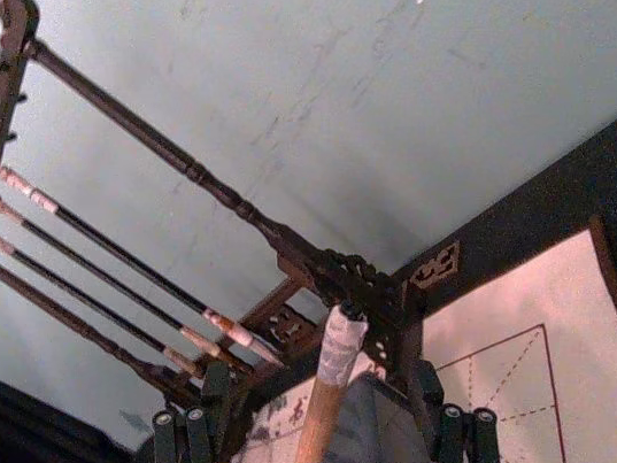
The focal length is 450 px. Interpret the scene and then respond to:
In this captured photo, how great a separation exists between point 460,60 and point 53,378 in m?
0.895

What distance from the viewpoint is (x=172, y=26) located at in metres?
0.352

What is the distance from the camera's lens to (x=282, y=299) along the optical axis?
0.343m

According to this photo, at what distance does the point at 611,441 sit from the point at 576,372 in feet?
0.119

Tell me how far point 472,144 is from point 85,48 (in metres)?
0.332

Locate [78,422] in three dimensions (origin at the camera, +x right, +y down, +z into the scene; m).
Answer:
(-0.488, 0.406, 0.943)

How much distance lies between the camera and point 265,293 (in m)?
0.528

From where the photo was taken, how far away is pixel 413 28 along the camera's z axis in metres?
0.311

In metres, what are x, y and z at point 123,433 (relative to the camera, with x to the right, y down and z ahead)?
(-0.386, 0.422, 0.929)

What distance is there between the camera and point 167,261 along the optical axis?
0.537 m

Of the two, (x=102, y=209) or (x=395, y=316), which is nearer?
(x=395, y=316)

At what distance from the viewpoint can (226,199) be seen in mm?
297

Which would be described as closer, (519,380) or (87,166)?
(519,380)

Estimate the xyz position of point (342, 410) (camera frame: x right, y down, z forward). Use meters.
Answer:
(0.018, 0.096, 0.242)

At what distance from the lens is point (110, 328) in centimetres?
67.5

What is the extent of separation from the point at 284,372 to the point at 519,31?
0.392 metres

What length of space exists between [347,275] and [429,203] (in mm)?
119

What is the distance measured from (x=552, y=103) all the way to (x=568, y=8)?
0.062 metres

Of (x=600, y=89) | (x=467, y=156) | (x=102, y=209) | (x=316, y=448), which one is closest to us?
(x=316, y=448)

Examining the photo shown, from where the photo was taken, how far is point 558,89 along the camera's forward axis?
311 millimetres

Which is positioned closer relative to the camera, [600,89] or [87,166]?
[600,89]

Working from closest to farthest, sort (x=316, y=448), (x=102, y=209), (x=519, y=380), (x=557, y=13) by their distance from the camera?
(x=316, y=448) → (x=519, y=380) → (x=557, y=13) → (x=102, y=209)

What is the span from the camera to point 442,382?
0.288 meters
